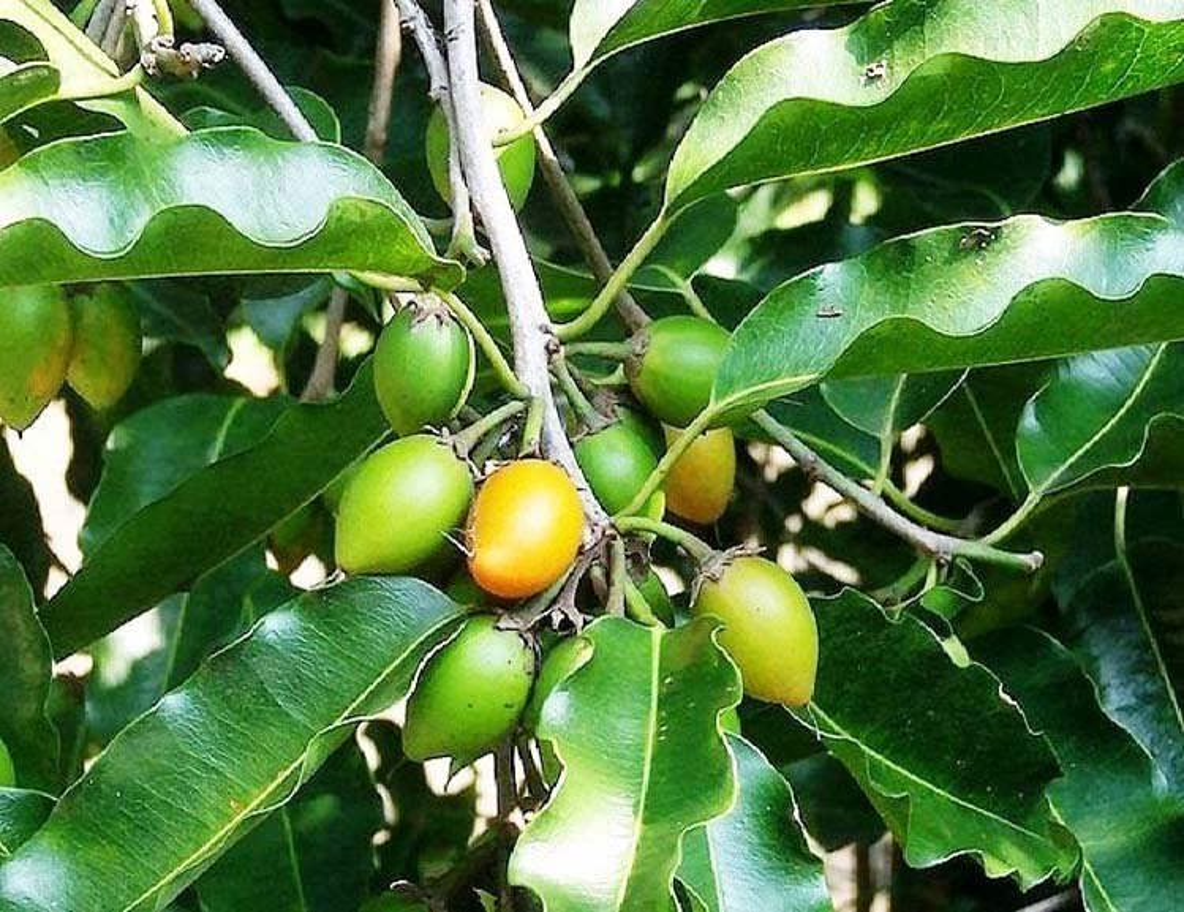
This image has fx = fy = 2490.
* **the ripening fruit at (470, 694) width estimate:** 0.02 m.
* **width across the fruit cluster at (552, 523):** 0.08 m.
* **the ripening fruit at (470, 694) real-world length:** 0.03 m.
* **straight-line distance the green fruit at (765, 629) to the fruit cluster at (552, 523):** 0.05 m.
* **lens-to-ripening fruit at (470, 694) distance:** 0.41 m.
